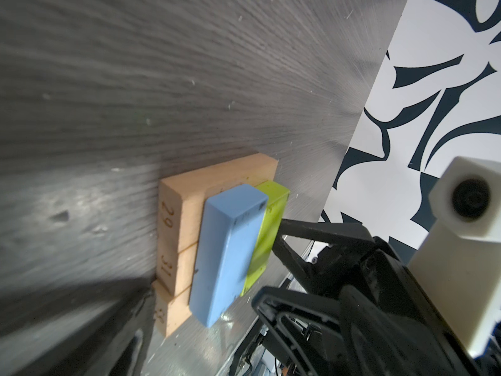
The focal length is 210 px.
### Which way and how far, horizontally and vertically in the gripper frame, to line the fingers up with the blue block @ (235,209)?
left 3 mm; up 40 mm

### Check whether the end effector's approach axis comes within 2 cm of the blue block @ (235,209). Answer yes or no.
no

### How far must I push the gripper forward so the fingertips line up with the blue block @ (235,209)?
9 mm

